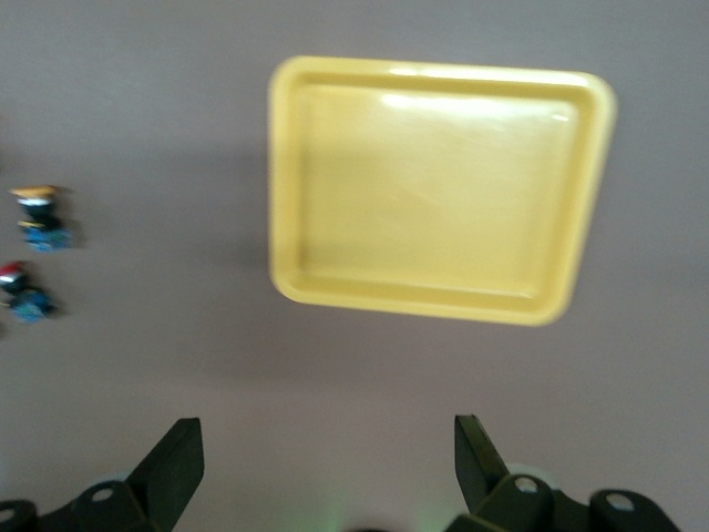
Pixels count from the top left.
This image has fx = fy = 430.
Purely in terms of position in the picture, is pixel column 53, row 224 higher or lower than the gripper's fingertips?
higher
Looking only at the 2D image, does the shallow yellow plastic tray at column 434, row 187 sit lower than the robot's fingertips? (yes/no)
no
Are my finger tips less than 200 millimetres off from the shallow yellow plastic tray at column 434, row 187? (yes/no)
no
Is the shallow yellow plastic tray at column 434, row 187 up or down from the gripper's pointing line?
up
